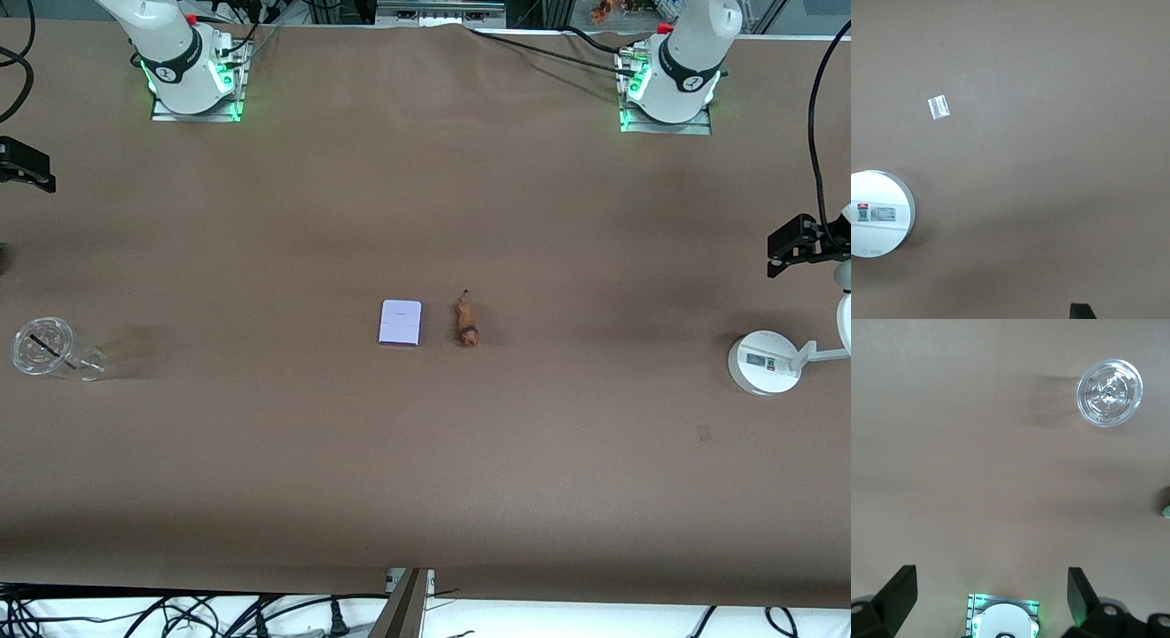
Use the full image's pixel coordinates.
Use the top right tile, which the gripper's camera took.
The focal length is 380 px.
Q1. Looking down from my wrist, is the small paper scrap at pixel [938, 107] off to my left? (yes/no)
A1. yes

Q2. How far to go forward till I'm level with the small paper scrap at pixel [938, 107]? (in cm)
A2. 38.2cm

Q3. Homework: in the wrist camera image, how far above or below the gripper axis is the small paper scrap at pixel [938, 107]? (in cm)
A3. 11.7cm up

